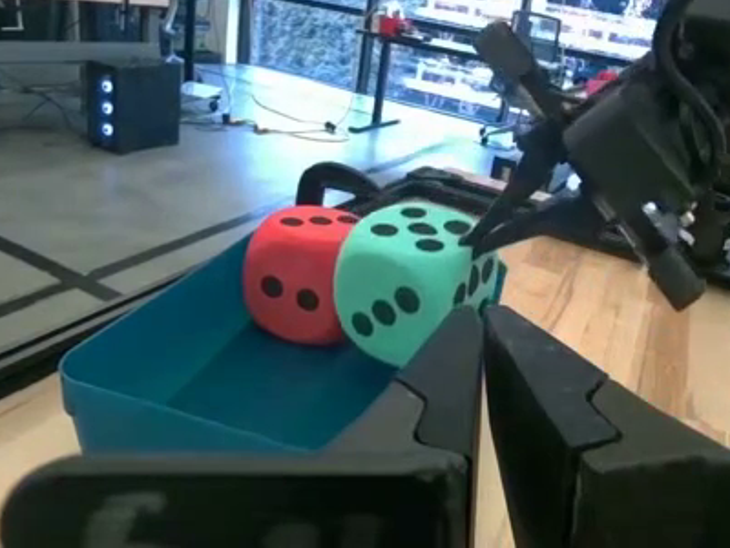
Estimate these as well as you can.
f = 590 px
If every pixel's x is replaced by image width minus x, does the red die at (296, 240) then sit to the right or left of the turquoise die at (411, 274)?
[A] right [B] left
A
For an observer opposite the camera and looking at it, does the red die at (296, 240) appear to the right of the turquoise die at (411, 274)?
[A] yes [B] no
A
